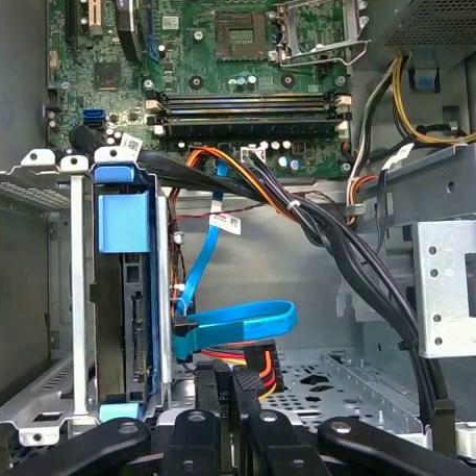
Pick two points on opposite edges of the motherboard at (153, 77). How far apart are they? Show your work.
Actual span ≈ 24.3 cm
Endpoints: (49, 77), (348, 77)
Apparent span = 348 - 49 = 299 px
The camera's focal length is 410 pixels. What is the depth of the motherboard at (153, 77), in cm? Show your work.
Distance = focal length × actual span / apparent span = 410 × 24.3 / 299 = 33.3 cm
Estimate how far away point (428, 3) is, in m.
0.26
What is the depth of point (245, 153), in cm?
31.0
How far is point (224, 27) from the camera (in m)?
0.34
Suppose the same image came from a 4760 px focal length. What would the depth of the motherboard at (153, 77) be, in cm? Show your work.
Distance = focal length × actual span / apparent span = 4760 × 24.3 / 299 = 386.8 cm
